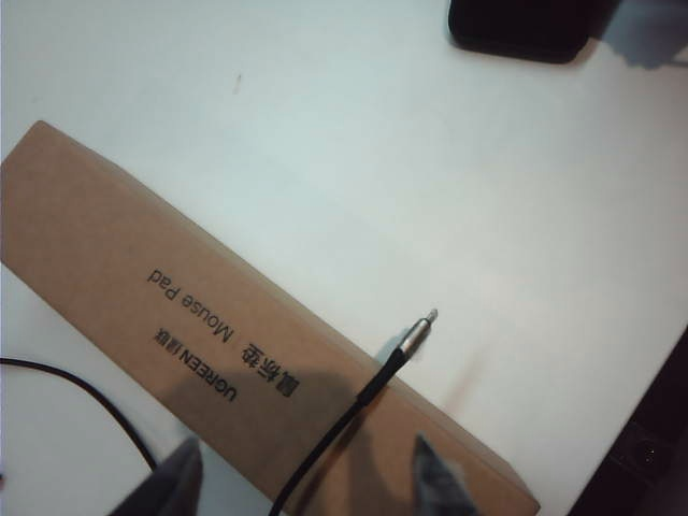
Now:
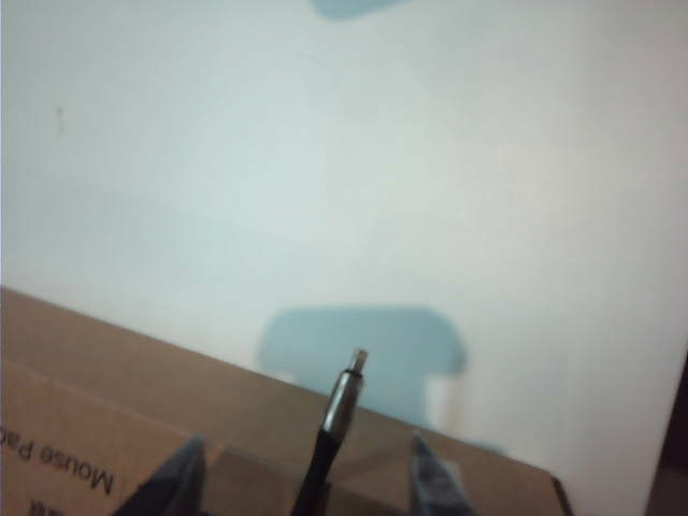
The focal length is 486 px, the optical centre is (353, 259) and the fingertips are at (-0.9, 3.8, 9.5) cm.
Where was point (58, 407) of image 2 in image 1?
[211, 271]
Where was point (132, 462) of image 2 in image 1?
[252, 326]
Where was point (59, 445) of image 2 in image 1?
[200, 298]
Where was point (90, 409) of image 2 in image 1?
[235, 281]
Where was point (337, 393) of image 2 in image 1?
[415, 329]
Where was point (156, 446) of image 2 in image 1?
[274, 322]
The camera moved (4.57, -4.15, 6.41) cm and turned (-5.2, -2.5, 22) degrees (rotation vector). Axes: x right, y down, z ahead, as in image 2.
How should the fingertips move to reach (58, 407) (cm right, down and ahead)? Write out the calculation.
Match in image 1: (211, 271)
Lens distortion: small
With the camera's turn undone = (211, 271) rotated by (5.2, 2.5, -22) degrees = (240, 276)
Shift in x = 240 - 58 = 182 px
Pixels from centre = 240 - 353 = -113 px
Depth = (focal length * move right - pixels from centre * move ahead) / shift = (486 * 4.57 - (-113) * 6.41) / 182 = (2221.02 - (-724.33)) / 182 = 2945.35 / 182 = 16.2 cm
Right of the camera = (x - centre x) * depth / focal length = (58 - 353) * 16.2 / 486 = -9.8 cm
Down from the camera = (y - centre y) * depth / focal length = (407 - 259) * 16.2 / 486 = 4.9 cm
From the fingertips = (right, down, depth) - fingertips = (-9.8, 4.9, 16.2) - (-0.9, 3.8, 9.5) = (-8.9, 1.1, 6.7) cm
Is that point where the fingertips would close? no
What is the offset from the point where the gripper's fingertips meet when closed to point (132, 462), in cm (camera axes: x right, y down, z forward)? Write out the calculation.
Match in image 1: (252, 326)
Lens distortion: small
With the camera's turn undone = (252, 326) rotated by (5.2, 2.5, -22) degrees = (298, 310)
Shift in x = 298 - 132 = 166 px
Pixels from centre = 298 - 353 = -55 px
Depth = (focal length * move right - pixels from centre * move ahead) / shift = (486 * 4.57 - (-55) * 6.41) / 166 = (2221.02 - (-352.55)) / 166 = 2573.57 / 166 = 15.5 cm
Right of the camera = (x - centre x) * depth / focal length = (132 - 353) * 15.5 / 486 = -7.0 cm
Down from the camera = (y - centre y) * depth / focal length = (462 - 259) * 15.5 / 486 = 6.5 cm
From the fingertips = (right, down, depth) - fingertips = (-7.0, 6.5, 15.5) - (-0.9, 3.8, 9.5) = (-6.1, 2.7, 6.0) cm
Is that point where the fingertips would close? no
